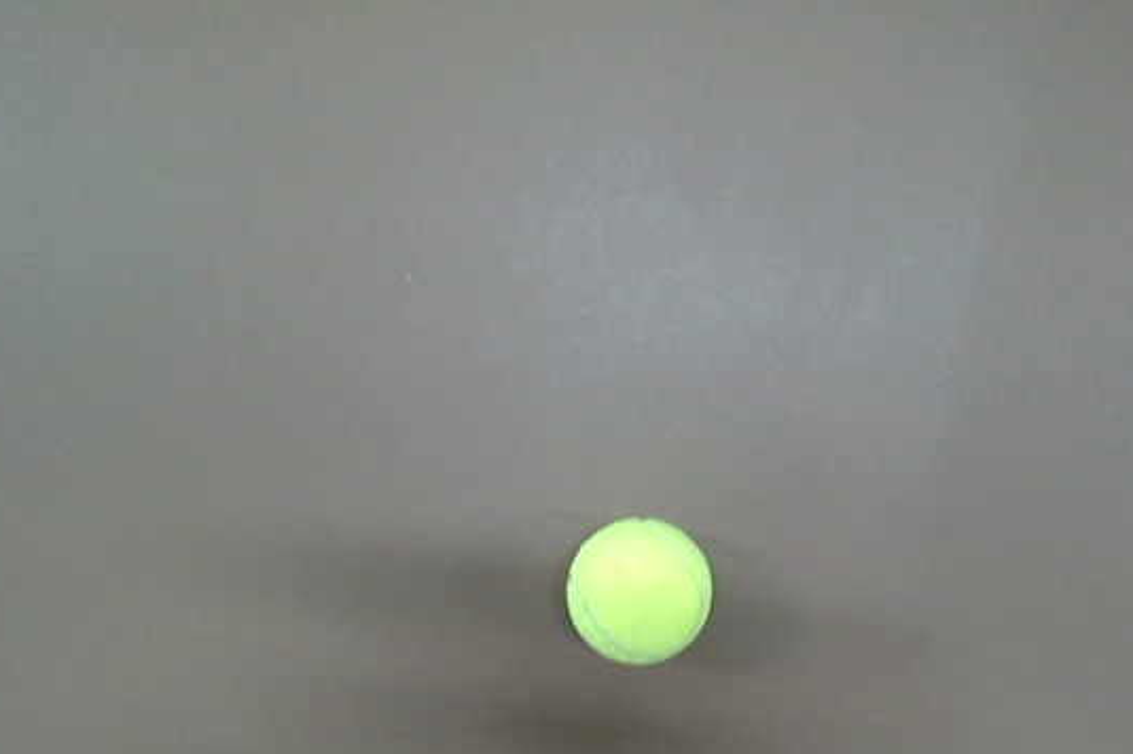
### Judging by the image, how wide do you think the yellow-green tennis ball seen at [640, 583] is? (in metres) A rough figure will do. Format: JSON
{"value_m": 0.06}

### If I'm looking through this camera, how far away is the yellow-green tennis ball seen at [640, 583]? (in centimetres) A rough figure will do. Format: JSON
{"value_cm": 35}

